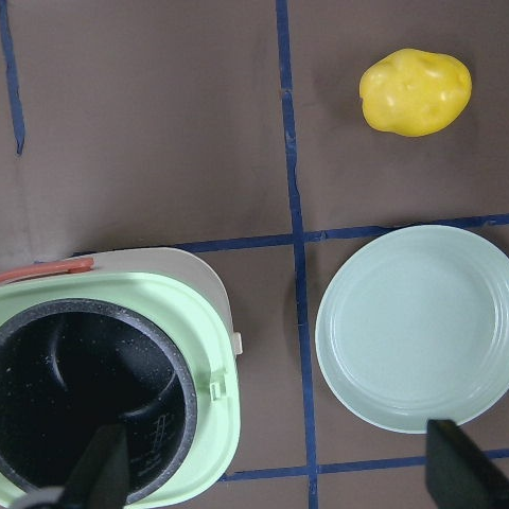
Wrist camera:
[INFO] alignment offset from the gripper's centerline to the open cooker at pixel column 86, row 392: 13.1 cm left, 7.6 cm down
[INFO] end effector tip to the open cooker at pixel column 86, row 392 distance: 26.8 cm
